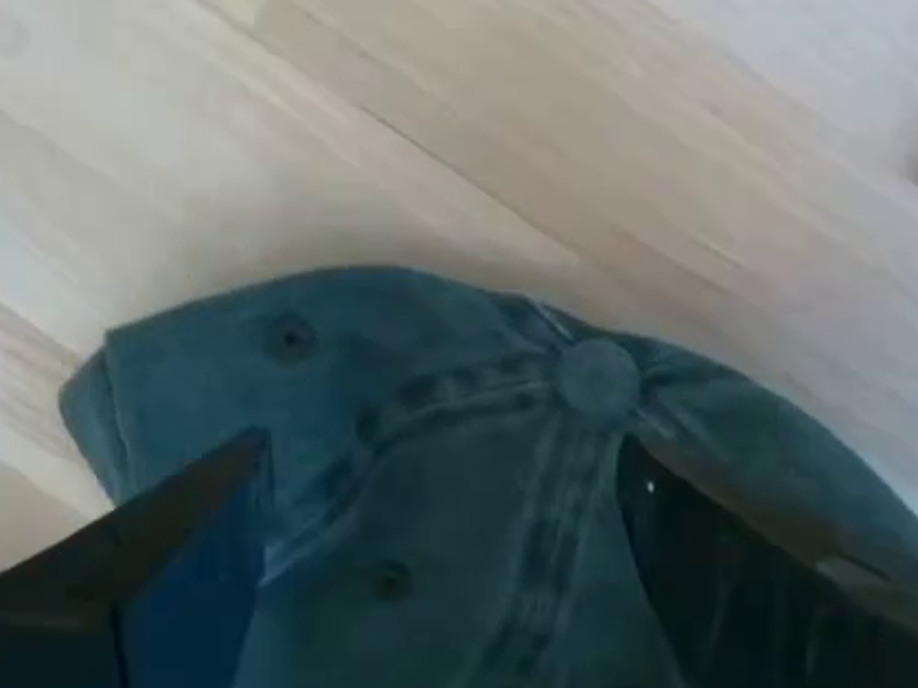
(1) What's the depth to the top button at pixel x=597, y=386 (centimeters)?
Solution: 14.2
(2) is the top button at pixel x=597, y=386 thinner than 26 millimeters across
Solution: yes
